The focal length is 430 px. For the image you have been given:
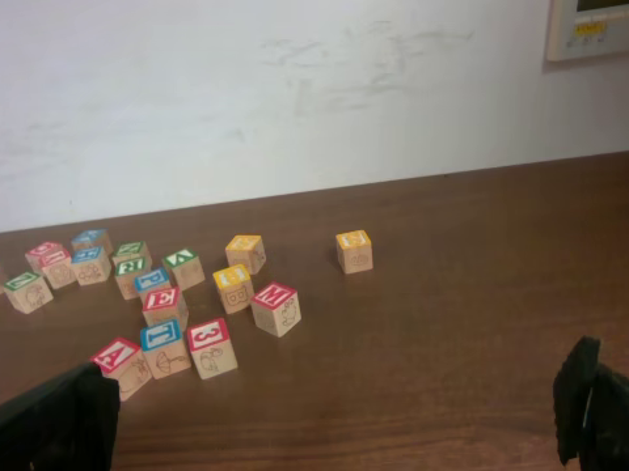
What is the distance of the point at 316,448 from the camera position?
0.889 feet

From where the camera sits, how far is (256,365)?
0.34 metres

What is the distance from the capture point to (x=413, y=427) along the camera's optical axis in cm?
27.5

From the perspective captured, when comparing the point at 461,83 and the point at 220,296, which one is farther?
the point at 461,83

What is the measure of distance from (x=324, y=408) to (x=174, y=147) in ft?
1.42

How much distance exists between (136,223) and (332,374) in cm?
41.2

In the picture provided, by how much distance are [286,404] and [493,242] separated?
0.927 feet

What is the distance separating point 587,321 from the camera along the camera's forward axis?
337mm

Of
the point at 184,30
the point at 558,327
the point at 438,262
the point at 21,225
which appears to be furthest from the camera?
the point at 21,225

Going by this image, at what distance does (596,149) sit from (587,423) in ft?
2.20

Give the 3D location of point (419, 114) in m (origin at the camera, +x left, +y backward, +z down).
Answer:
(-0.146, -0.586, -0.167)

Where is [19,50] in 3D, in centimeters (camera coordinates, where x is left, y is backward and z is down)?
(36.6, -52.1, -23.0)

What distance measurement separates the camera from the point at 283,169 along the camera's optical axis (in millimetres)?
616

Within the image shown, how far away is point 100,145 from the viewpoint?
585 mm

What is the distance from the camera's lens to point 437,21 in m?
0.53

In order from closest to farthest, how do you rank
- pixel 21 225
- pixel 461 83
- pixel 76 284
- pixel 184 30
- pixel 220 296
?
pixel 220 296 → pixel 76 284 → pixel 184 30 → pixel 461 83 → pixel 21 225

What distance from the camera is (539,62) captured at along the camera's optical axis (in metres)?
0.56

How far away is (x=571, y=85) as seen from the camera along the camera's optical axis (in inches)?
22.62

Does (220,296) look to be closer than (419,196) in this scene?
Yes

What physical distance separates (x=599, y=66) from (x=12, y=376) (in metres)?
0.76

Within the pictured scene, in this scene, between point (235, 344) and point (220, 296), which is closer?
point (235, 344)

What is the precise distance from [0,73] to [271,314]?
485 mm

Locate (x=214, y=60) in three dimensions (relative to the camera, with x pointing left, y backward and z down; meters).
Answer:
(0.127, -0.537, -0.222)
